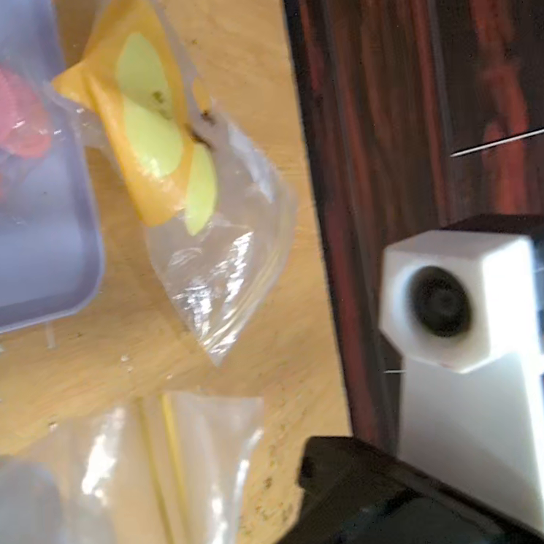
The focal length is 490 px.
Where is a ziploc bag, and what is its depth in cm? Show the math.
Pixel: (211, 196)
Endpoints: (96, 15), (262, 299)
Apparent span = √((262 - 96)² + (299 - 15)²) = 329 px
True span ≈ 20.1 cm
Distance = focal length × true span / apparent span = 490 × 20.1 / 329 = 29.9 cm
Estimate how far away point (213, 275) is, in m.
0.331
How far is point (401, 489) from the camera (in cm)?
14.4
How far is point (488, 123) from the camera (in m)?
0.507
